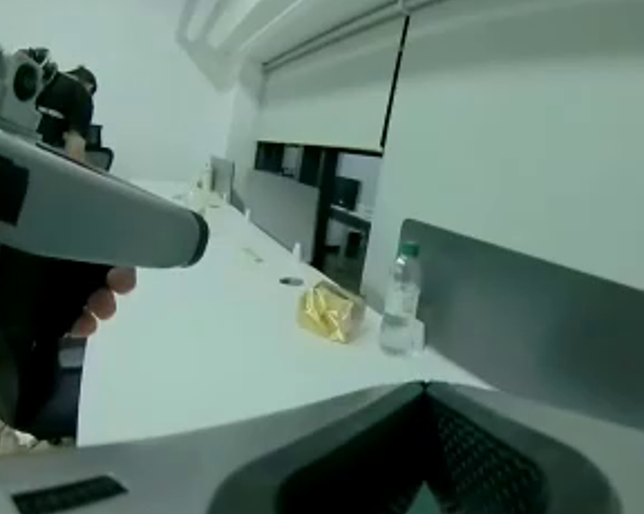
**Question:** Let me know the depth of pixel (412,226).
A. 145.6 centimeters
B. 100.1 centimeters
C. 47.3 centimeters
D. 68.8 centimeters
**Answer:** D.

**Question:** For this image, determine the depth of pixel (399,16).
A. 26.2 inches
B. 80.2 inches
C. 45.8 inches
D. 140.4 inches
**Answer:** C.

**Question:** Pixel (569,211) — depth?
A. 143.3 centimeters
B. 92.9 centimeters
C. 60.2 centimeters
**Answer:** C.

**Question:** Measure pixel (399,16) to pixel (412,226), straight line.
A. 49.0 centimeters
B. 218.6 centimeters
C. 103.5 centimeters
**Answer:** C.

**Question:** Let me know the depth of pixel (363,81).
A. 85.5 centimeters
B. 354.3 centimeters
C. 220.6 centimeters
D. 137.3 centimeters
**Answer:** D.

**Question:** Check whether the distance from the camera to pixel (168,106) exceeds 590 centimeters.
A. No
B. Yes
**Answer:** A.

